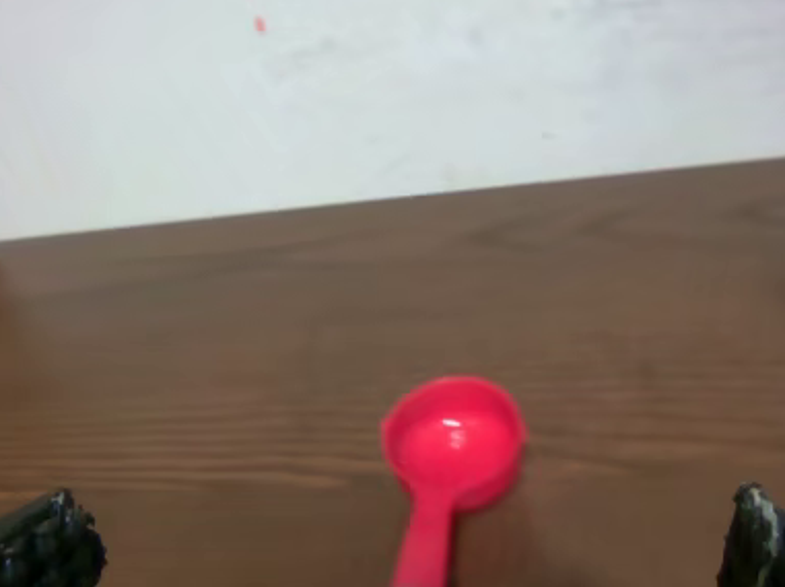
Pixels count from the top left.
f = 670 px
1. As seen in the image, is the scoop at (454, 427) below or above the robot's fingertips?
above
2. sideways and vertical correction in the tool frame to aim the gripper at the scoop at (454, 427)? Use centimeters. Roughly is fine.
right: 2 / down: 13
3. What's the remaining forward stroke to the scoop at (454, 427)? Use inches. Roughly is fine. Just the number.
8
